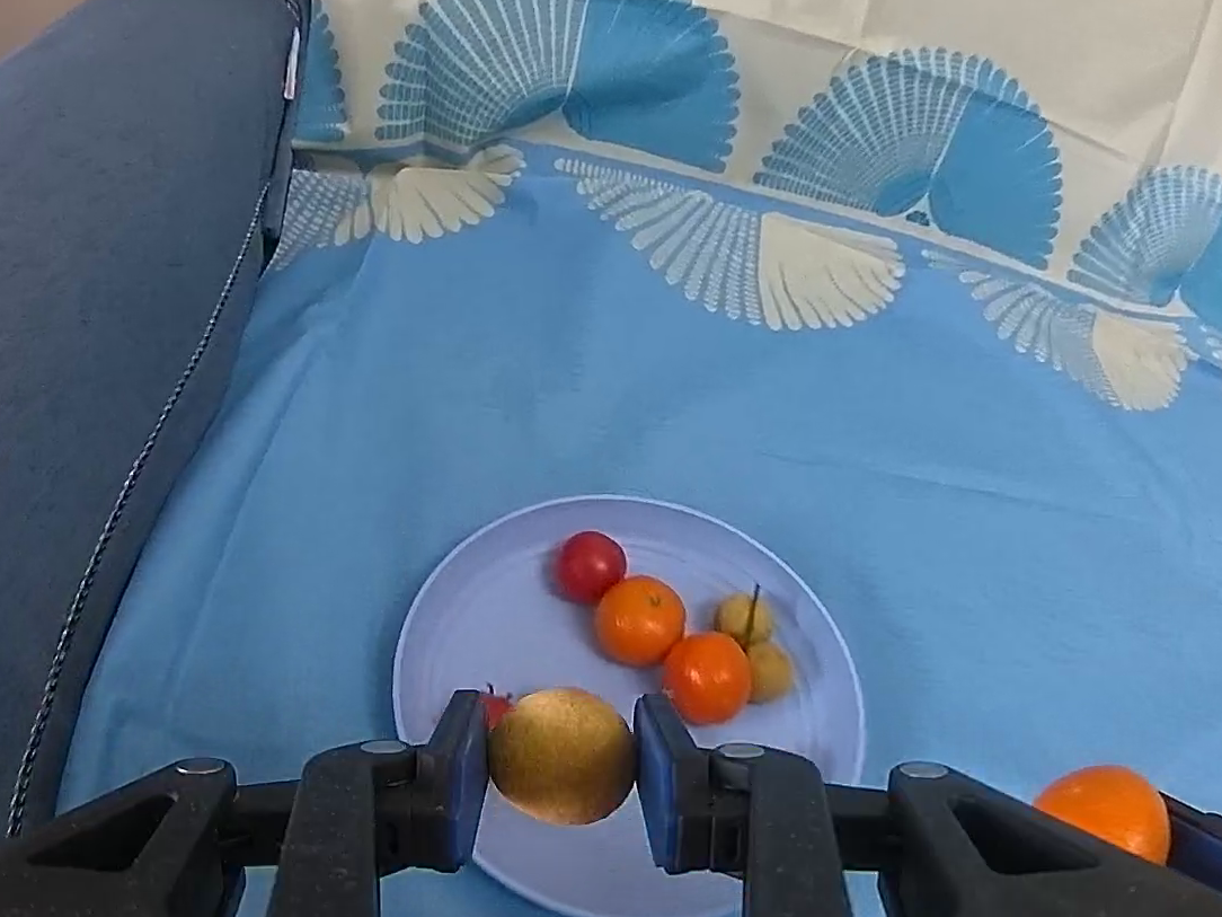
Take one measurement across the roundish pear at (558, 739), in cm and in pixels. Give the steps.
Physical span ≈ 2.3 cm
Opposite edges: (553, 688), (568, 825)
Span in the image = √((568 - 553)² + (825 - 688)²) = 138 px
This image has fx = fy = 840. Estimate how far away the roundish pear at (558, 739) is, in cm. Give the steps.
Distance from the camera = focal length × physical span / span in the image = 840 × 2.3 / 138 = 14.0 cm
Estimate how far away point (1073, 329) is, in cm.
56.6
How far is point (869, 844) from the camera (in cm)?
9.5
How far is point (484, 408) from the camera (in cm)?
43.3
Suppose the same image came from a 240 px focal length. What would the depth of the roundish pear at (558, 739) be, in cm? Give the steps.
Distance from the camera = focal length × physical span / span in the image = 240 × 2.3 / 138 = 4.0 cm
